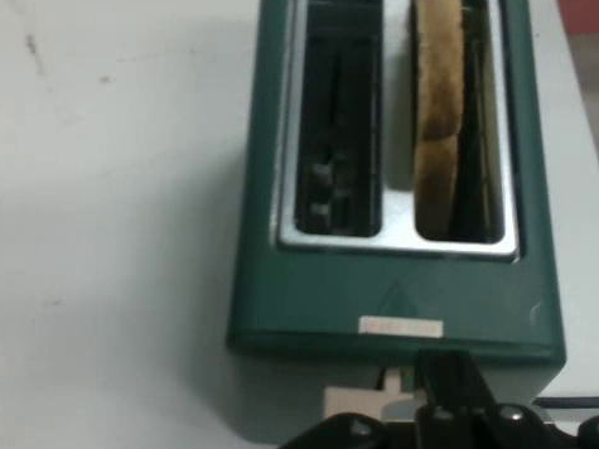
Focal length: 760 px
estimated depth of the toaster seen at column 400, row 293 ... 286 millimeters
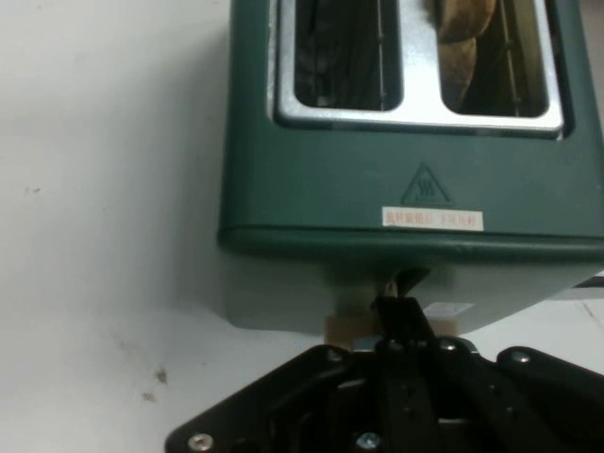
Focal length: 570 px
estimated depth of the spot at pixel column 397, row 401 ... 111 millimeters
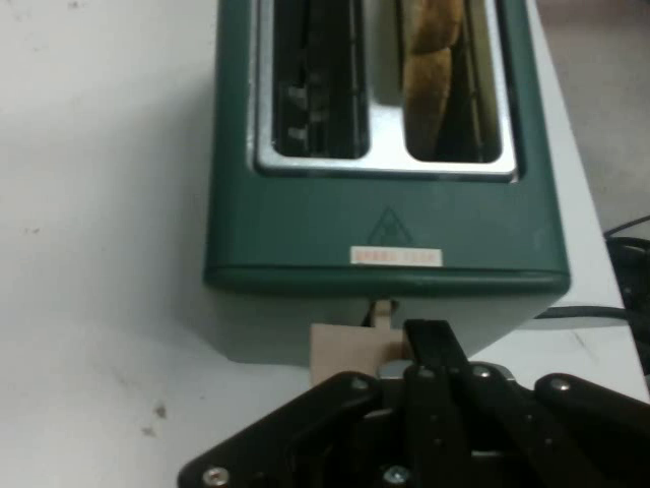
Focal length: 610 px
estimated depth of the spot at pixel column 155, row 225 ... 376 millimeters
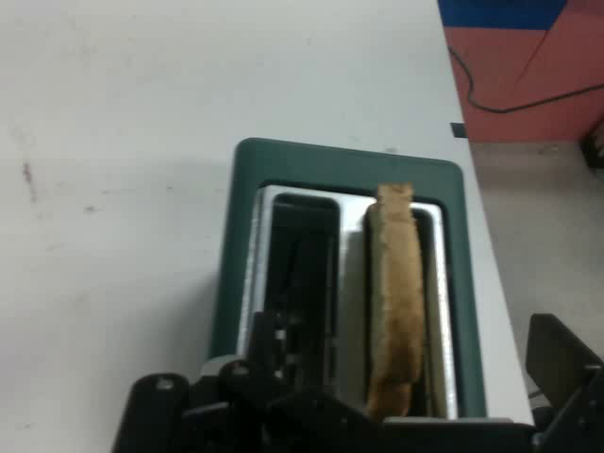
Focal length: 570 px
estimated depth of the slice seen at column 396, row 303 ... 214 millimeters
